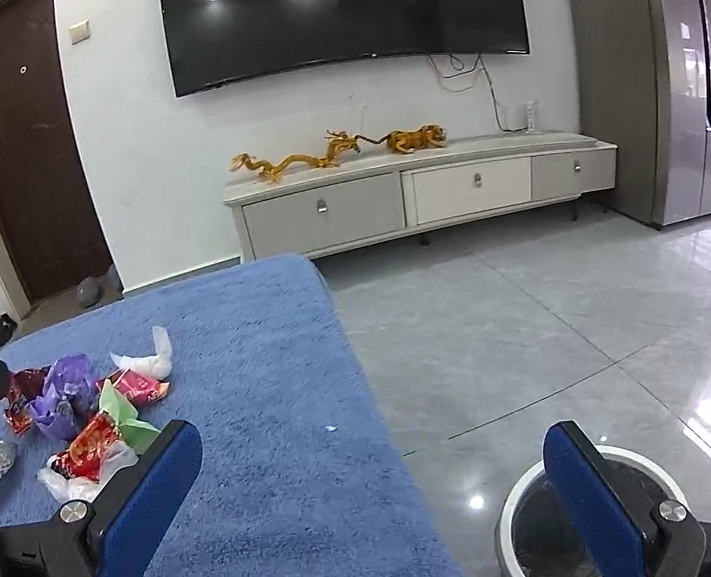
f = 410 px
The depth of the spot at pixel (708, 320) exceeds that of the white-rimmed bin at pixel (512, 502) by 0.562 m.
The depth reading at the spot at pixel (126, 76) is 1.252 m.
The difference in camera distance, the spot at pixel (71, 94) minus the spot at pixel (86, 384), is 0.894 m.
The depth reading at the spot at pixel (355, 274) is 1.574 m.
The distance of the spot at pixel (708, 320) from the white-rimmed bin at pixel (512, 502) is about 1.138 m.
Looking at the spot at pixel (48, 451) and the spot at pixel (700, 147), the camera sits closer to the spot at pixel (48, 451).
